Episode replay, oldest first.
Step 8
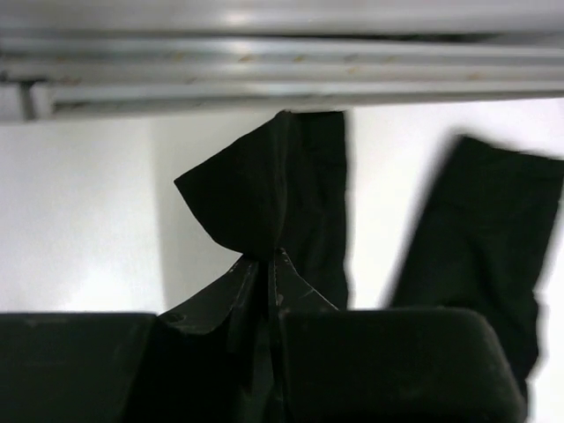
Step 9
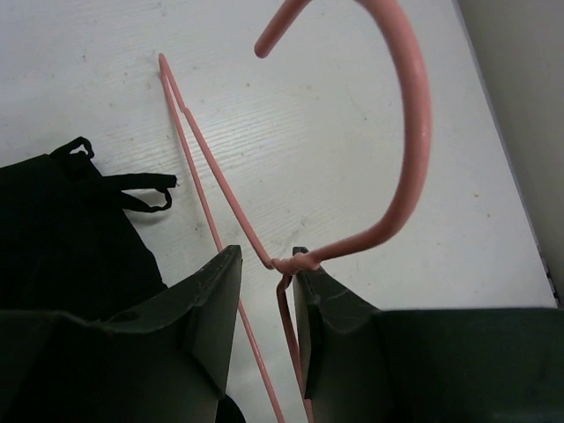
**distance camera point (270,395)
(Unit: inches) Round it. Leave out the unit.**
12

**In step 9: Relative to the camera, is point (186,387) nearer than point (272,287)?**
Yes.

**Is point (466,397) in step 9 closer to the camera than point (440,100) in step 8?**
Yes.

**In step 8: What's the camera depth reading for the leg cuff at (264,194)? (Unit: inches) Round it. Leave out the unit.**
6

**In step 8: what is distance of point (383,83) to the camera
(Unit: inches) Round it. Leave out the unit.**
13

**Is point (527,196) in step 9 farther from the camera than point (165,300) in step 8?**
Yes.

